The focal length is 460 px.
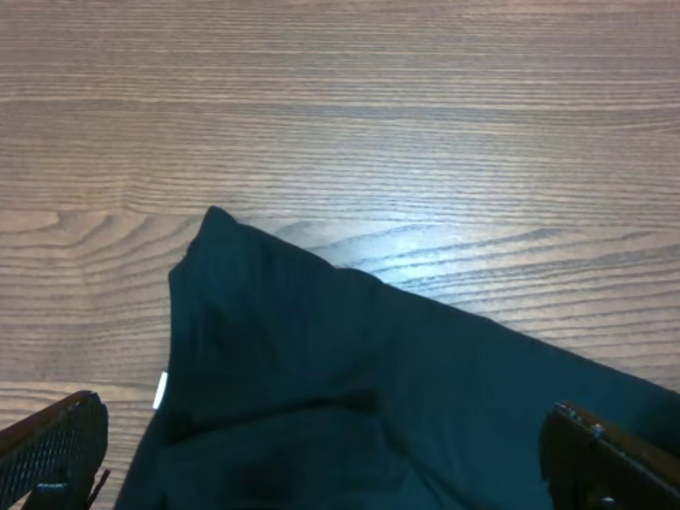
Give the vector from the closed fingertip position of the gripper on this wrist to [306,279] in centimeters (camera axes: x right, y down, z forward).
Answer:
(-2.0, -1.7, 22.2)

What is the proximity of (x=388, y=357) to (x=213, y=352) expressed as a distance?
12.1cm

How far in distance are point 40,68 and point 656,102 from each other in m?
0.484

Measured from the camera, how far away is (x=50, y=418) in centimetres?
7.7

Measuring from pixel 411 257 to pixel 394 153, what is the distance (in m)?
0.080

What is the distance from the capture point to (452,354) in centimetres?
32.0

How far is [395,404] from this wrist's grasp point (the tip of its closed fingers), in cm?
23.3

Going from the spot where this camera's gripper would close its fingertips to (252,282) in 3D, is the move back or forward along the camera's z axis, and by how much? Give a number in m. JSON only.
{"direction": "forward", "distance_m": 0.220}

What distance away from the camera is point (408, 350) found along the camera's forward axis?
1.044 feet

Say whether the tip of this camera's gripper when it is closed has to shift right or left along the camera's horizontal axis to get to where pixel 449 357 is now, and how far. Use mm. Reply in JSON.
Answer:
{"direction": "right", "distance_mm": 79}

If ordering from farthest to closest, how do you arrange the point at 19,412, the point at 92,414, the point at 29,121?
1. the point at 29,121
2. the point at 19,412
3. the point at 92,414

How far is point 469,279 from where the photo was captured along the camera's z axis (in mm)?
342

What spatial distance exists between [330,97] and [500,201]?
0.153 metres

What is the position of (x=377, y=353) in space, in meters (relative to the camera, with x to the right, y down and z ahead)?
(0.026, 0.068, 0.317)

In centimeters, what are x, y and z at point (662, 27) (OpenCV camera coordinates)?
(26.2, -18.5, 37.8)

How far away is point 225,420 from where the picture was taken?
0.306 meters

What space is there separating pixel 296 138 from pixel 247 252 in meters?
0.097

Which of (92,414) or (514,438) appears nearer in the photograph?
(92,414)

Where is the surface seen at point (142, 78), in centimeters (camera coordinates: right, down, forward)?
(-15.2, -13.6, 34.9)

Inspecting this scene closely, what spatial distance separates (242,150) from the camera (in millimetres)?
346

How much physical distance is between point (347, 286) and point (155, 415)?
0.159 metres

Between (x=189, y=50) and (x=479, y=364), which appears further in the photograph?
(x=189, y=50)

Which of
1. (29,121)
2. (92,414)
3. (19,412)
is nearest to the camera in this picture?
(92,414)

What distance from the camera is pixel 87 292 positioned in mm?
325

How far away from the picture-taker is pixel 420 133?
0.355 metres

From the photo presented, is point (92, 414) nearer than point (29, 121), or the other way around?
point (92, 414)

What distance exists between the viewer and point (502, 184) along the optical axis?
0.353m
